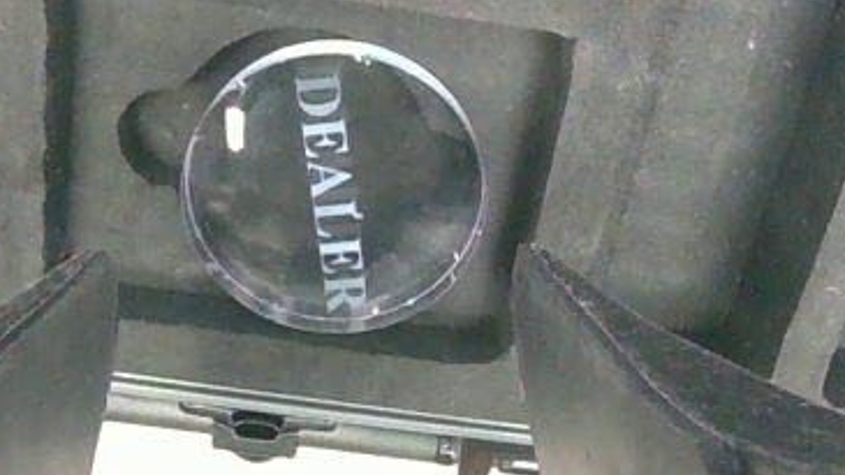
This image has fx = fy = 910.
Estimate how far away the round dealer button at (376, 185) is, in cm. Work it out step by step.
Real size ≈ 5.9 cm
Edge pixels: (181, 185), (482, 185)
Size in the image = 482 − 181 = 301 px
Distance = focal length × real size ÷ size in the image = 910 × 5.9 ÷ 301 = 17.8 cm
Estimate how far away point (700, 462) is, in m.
0.068
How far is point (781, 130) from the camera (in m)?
0.182
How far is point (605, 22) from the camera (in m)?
0.154
